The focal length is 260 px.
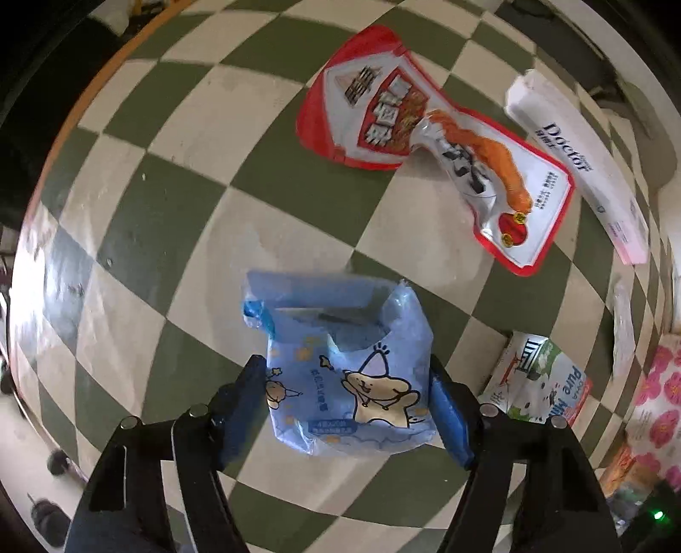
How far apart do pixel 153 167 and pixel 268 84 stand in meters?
0.11

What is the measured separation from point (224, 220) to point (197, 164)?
0.171ft

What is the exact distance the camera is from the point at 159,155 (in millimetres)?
147

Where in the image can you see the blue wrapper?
(345, 374)

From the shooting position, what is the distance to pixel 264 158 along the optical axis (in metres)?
0.15

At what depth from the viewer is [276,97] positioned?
5.96 inches

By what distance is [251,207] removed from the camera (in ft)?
0.50

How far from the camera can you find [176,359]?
15.2 centimetres

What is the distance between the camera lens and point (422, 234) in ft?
0.52

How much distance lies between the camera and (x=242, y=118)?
0.15 meters

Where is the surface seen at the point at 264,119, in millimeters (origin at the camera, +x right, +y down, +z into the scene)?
(-56, -122, 152)

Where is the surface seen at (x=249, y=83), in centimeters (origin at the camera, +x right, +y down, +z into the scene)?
(-7.4, -16.5, 14.9)

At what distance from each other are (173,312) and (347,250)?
0.12 meters

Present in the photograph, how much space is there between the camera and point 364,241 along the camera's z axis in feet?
0.52

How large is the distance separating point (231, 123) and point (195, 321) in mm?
144
